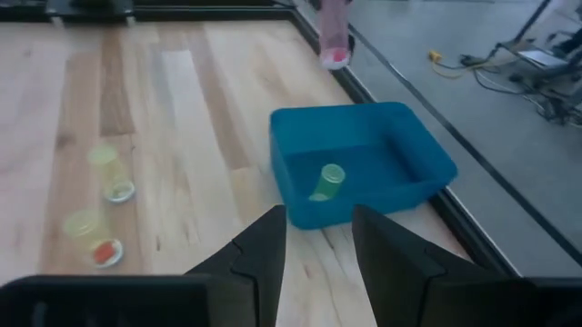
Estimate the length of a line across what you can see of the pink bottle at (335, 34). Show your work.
Real size ≈ 2.4 cm
Edge pixels: (320, 35), (347, 34)
Size in pixels = √((347 − 320)² + (35 − 34)²) = 27 px
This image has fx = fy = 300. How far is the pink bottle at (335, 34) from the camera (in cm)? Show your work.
Distance from the camera = focal length × real size ÷ size in pixels = 300 × 2.4 ÷ 27 = 26.7 cm
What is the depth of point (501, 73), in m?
2.541
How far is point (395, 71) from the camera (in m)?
2.249
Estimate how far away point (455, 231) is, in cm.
33.8
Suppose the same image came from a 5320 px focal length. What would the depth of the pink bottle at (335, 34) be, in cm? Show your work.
Distance from the camera = focal length × real size ÷ size in pixels = 5320 × 2.4 ÷ 27 = 472.9 cm
